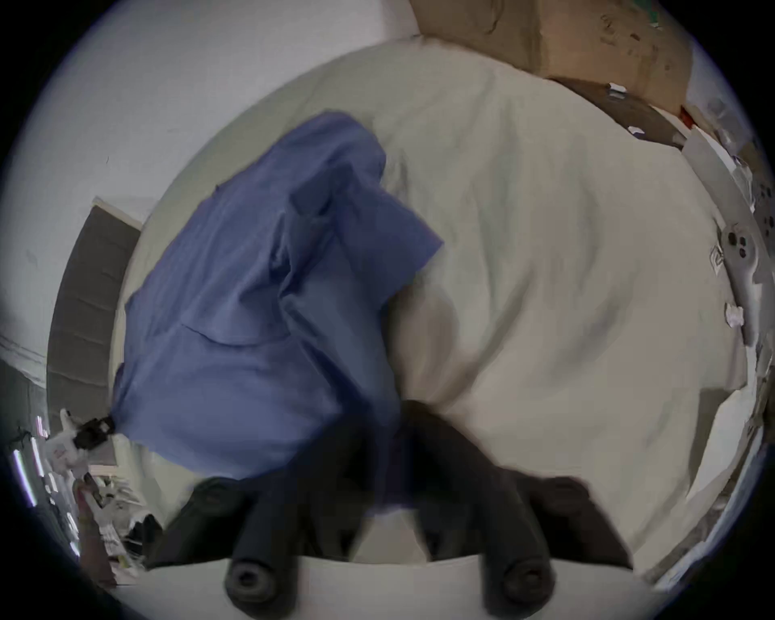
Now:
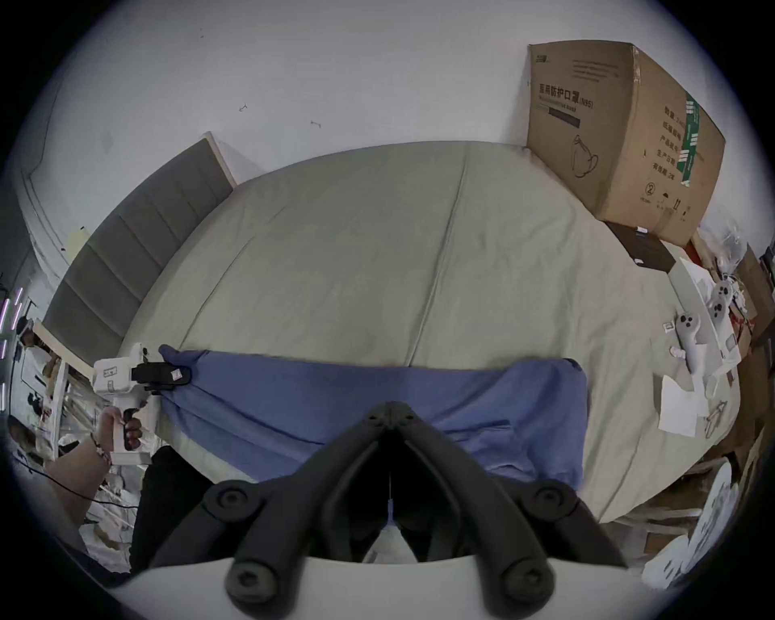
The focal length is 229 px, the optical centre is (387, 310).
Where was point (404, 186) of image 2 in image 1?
[232, 158]
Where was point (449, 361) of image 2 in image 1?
[237, 471]
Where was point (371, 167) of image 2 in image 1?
[219, 148]
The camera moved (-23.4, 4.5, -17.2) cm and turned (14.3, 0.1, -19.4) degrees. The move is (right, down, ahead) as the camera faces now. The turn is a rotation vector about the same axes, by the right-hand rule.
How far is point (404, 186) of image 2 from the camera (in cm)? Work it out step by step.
Same point in image 1: (232, 158)
Lens distortion: too large to triangulate
Depth: about 53.9 cm
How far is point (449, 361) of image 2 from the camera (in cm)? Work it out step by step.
Same point in image 1: (237, 471)
Lens distortion: too large to triangulate
Depth: about 26.8 cm
